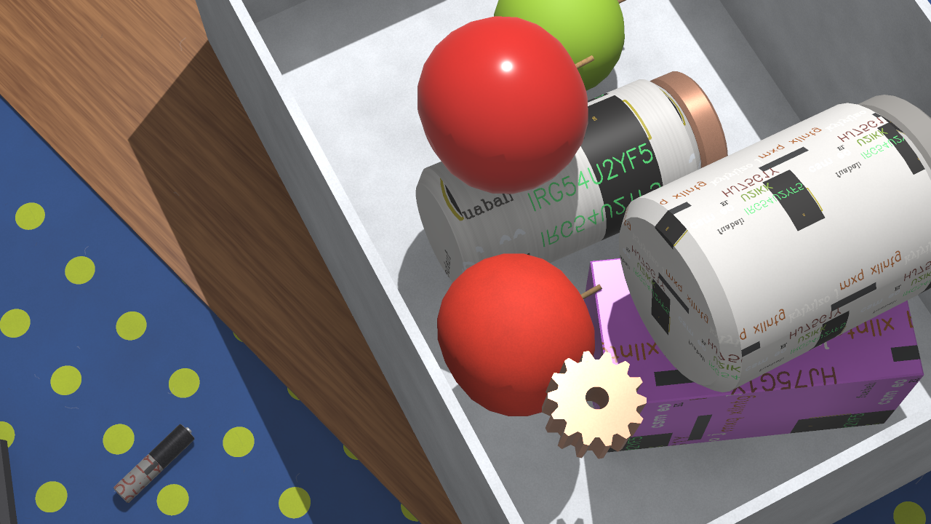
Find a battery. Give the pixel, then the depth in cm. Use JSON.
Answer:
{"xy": [154, 463], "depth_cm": 76.6}

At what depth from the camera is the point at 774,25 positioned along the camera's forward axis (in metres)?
0.813

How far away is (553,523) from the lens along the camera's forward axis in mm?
757

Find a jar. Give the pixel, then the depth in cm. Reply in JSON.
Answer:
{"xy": [784, 241], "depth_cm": 62.5}

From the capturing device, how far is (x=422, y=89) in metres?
0.703

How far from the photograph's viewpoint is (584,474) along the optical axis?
766 mm

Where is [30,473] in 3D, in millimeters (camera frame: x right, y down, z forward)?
(-212, 103, 775)

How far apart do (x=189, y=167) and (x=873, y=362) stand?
0.361m

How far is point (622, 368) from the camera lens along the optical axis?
2.199 feet

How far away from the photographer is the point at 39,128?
0.842 meters

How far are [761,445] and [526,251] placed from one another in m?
0.149

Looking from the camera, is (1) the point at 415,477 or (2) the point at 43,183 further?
(2) the point at 43,183

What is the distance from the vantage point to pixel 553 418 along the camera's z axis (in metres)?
0.660

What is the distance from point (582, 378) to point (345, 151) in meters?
0.225

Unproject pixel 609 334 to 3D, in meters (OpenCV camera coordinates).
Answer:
(0.064, 0.032, 0.710)

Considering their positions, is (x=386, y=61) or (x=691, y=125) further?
(x=386, y=61)

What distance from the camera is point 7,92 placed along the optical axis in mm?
850

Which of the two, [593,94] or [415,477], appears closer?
[415,477]

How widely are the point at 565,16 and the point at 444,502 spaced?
24.4 cm
